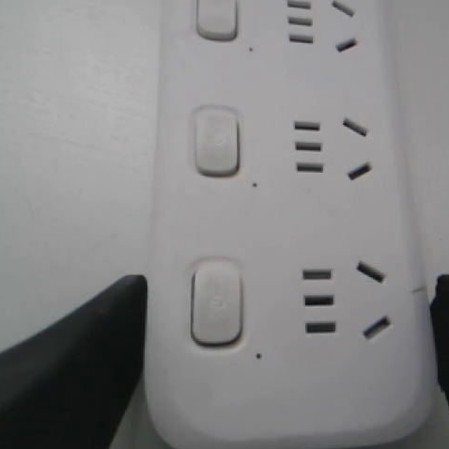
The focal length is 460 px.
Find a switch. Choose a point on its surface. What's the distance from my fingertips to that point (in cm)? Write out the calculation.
Where the fingertips would meet: at (295, 327), depth ≈ 12.0 cm
Switch: at (218, 284), depth ≈ 10.8 cm
Ahead = object depth - fingertip depth = 10.8 - 12.0 = -1.2 cm
Right of the fingertips ≈ -1.8 cm
Down from the fingertips ≈ -1.3 cm
Distance = √(ahead² + right² + down²) = √((-1.2)² + (-1.8)² + (-1.3)²) = 2.5 cm
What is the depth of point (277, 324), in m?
0.108
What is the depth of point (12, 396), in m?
0.064
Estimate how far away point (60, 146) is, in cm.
13.8
